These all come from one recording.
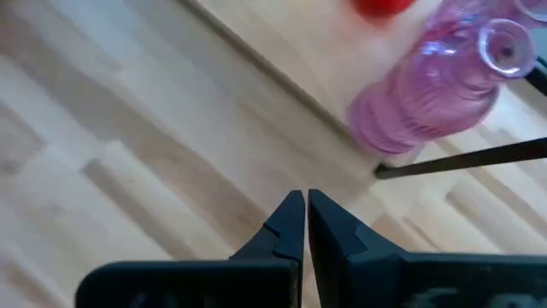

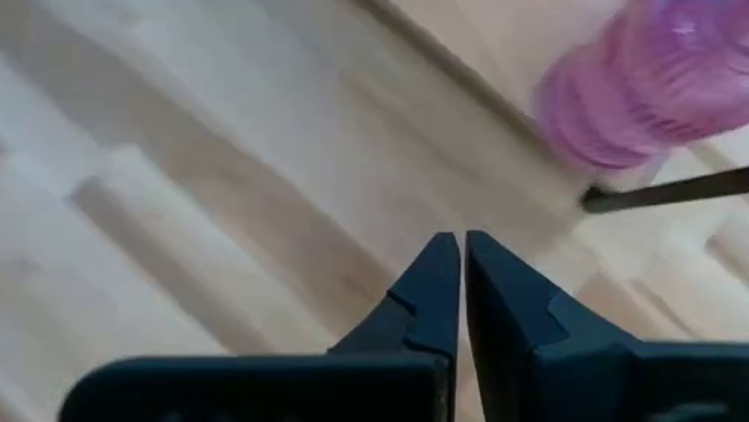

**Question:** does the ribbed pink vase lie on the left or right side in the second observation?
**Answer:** right

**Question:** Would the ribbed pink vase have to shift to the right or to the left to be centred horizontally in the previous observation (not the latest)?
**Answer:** left

